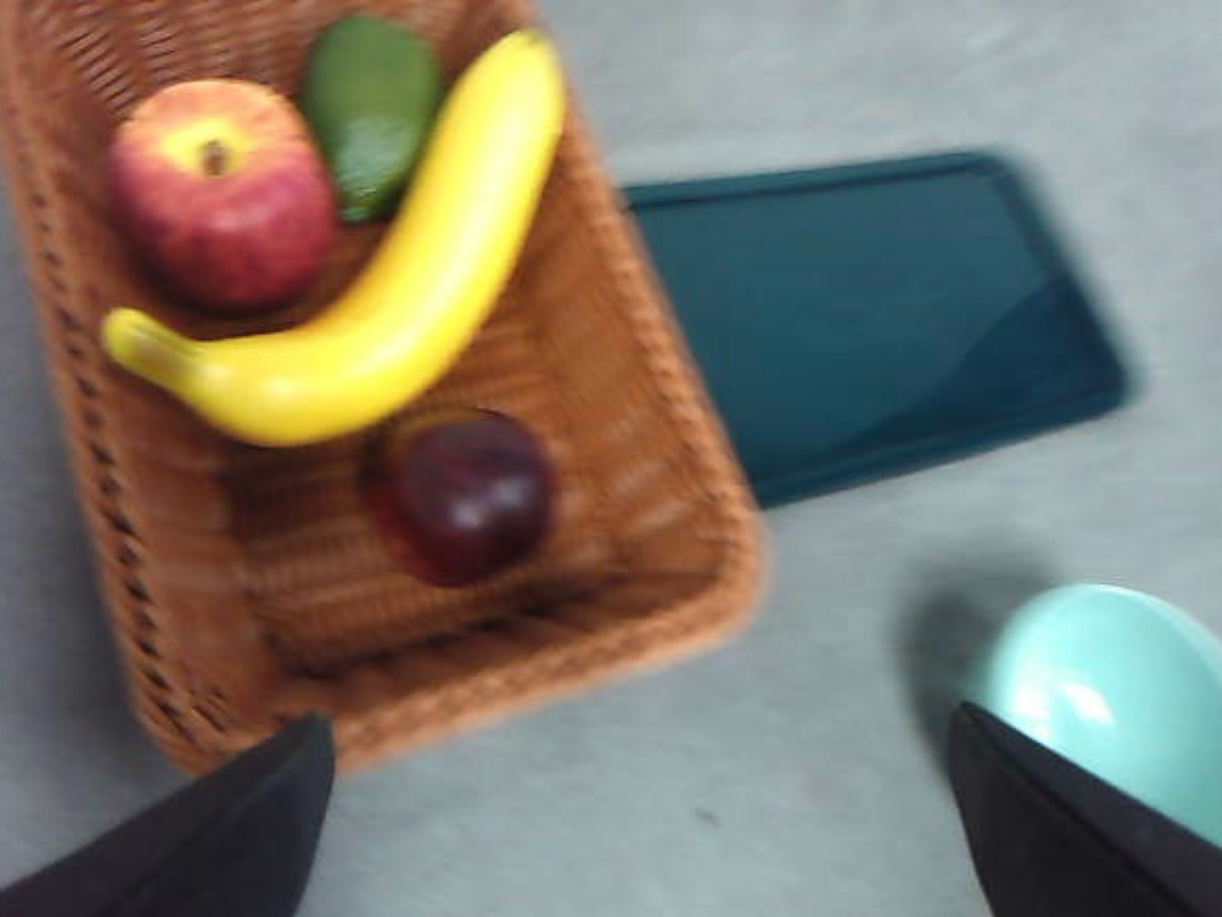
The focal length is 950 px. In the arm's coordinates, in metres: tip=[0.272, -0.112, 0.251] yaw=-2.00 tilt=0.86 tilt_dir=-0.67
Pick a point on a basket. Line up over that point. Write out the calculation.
Basket: pixel (671, 571)
Where the gripper would land: (464, 892)
Gap right in the image ≈ 0.060 m
Gap up in the image ≈ 0.104 m
Image right, in the arm's axes = (cos(yaw), sin(yaw)) = (cos(-2.00), sin(-2.00)) = (-0.416, -0.909)
Image up, in the arm's axes = (-sin(yaw), cos(yaw)) = (0.909, -0.416)
Move = gap right × image right + gap up × image up = 0.060 × (-0.416, -0.909) + 0.104 × (0.909, -0.416) = (0.070, -0.098) m
Target = tip + move = (0.272, -0.112) + (0.070, -0.098) = (0.342, -0.210) m
Length of the move = √(0.070² + (-0.098)²) = 0.120 m
Lined up before moving (within 0.02 m)? 0.120 ≥ 0.02, so no
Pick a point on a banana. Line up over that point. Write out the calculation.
Banana: pixel (388, 276)
Where the gripper would land: (464, 892)
Gap right in the image ≈ -0.050 m
Gap up in the image ≈ 0.194 m
Image right, in the arm's axes = (cos(yaw), sin(yaw)) = (cos(-2.00), sin(-2.00)) = (-0.416, -0.909)
Image up, in the arm's axes = (-sin(yaw), cos(yaw)) = (0.909, -0.416)
Move = gap right × image right + gap up × image up = -0.050 × (-0.416, -0.909) + 0.194 × (0.909, -0.416) = (0.197, -0.035) m
Target = tip + move = (0.272, -0.112) + (0.197, -0.035) = (0.469, -0.147) m
Length of the move = √(0.197² + (-0.035)²) = 0.200 m
Lined up before moving (within 0.02 m)? 0.200 ≥ 0.02, so no
